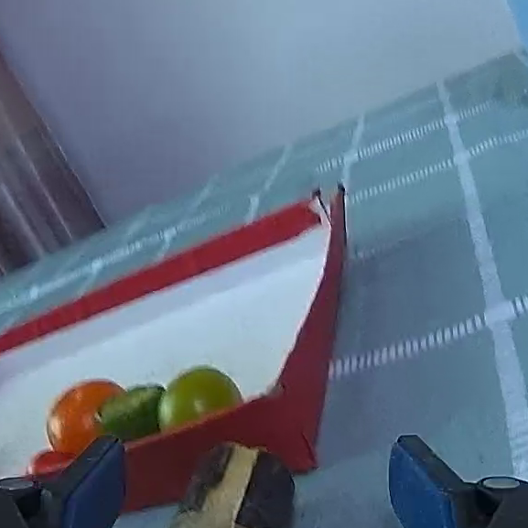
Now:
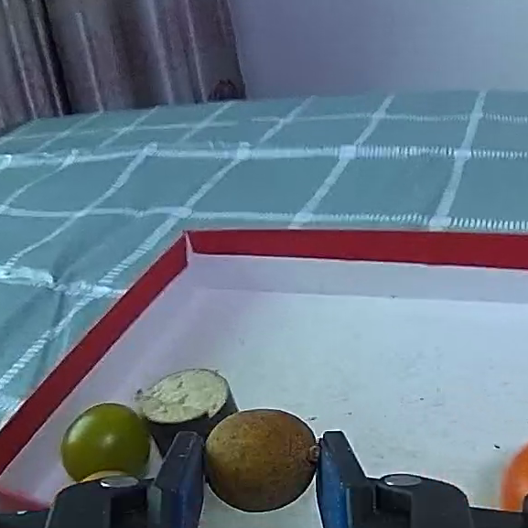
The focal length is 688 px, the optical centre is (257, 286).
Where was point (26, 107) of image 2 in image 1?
out of view
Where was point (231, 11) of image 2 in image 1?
[79, 175]
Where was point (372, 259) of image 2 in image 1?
[54, 331]
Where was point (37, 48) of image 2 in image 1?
out of view
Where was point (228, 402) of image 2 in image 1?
out of view
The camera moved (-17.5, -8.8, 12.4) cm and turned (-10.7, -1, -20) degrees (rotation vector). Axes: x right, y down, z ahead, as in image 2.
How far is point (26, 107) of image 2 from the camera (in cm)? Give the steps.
Match in image 1: out of view, so can't triangulate
Estimated depth ~ 103.3 cm
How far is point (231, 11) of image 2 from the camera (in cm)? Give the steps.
Match in image 1: (79, 175)
Lens distortion: too large to triangulate
Estimated depth ~ 137.0 cm
